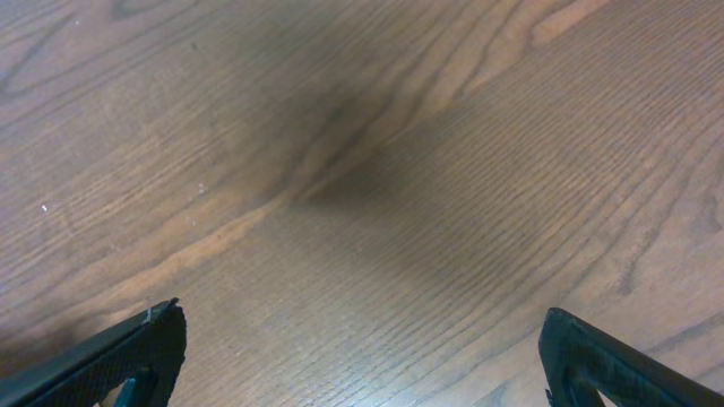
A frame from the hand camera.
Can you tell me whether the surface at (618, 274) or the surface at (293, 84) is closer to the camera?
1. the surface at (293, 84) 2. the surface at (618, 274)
2.
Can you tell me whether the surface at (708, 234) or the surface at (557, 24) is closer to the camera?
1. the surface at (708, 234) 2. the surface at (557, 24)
1.
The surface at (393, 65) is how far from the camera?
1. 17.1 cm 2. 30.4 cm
2.
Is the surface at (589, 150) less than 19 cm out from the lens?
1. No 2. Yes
1.
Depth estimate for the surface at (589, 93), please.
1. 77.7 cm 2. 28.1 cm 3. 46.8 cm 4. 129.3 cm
2.
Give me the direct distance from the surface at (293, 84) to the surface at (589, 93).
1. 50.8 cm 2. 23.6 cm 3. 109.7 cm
2.
